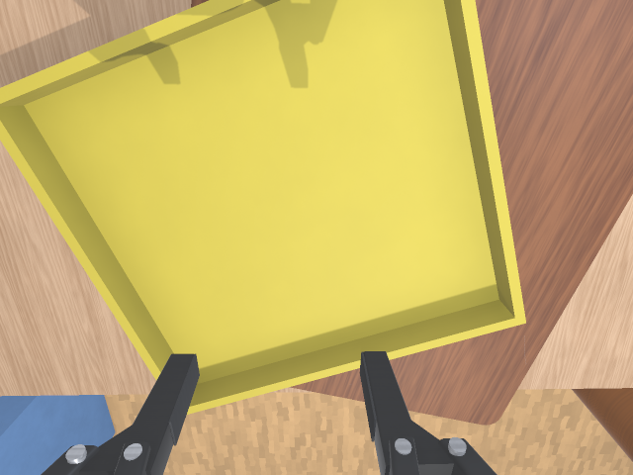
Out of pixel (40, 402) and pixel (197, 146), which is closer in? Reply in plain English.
In the depth comparison of pixel (40, 402) and pixel (197, 146), the closer one is pixel (197, 146).
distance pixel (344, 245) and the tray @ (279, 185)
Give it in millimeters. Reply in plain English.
A straight line from pixel (344, 245) to the tray @ (279, 185) would be 66 millimetres long.
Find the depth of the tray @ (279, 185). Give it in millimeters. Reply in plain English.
The camera is separated from the tray @ (279, 185) by 262 millimetres.
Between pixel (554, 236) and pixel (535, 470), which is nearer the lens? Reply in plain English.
Depth-wise, of pixel (535, 470) and pixel (554, 236), the nearer is pixel (554, 236).
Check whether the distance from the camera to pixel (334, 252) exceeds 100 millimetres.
yes
